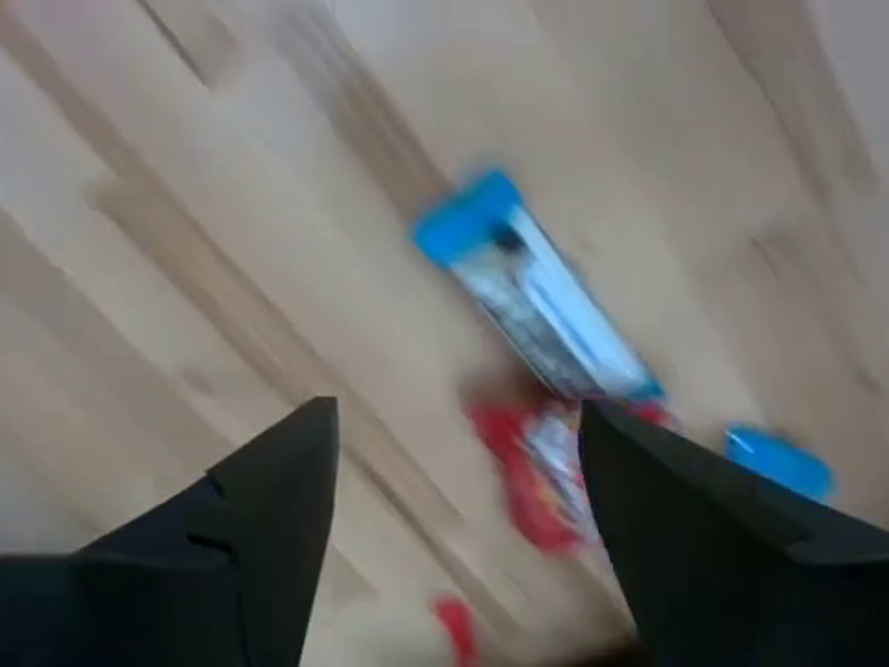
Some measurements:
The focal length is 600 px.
- What's the remaining forward stroke to the red candy at column 541, row 471, in millimetres?
- 81 mm.
- From the tips of the fingers, how far forward along the approach axis is the blue-and-white candy at column 541, row 306, in millimetres?
- 80 mm.
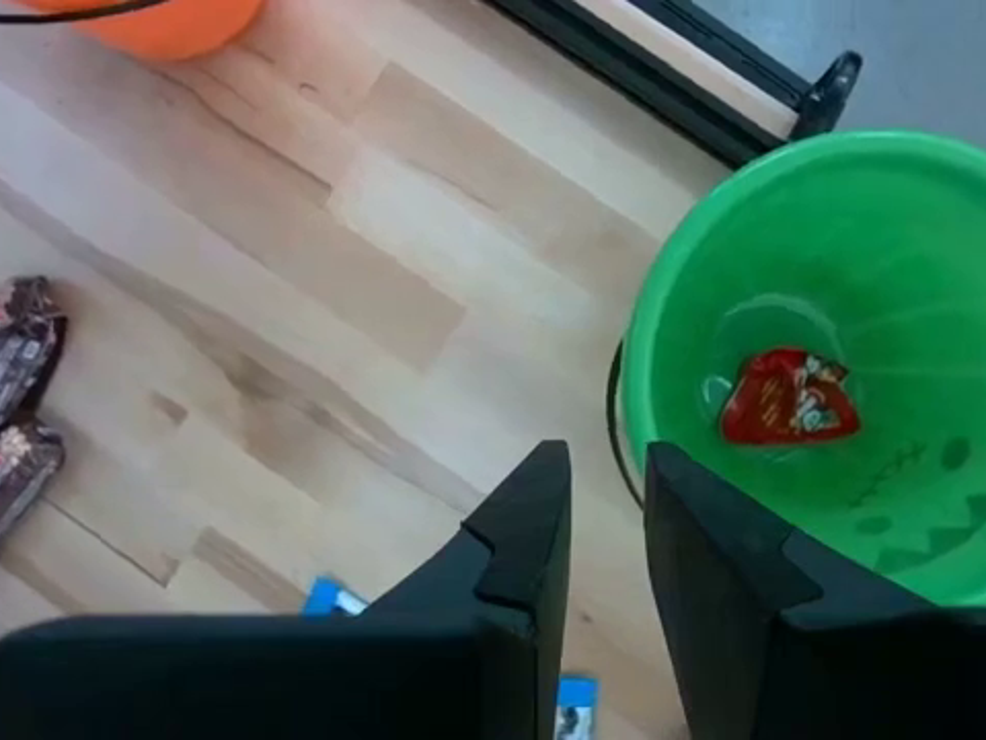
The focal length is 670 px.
- What's the remaining forward stroke to the green basket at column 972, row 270, in millimetres?
- 158 mm.
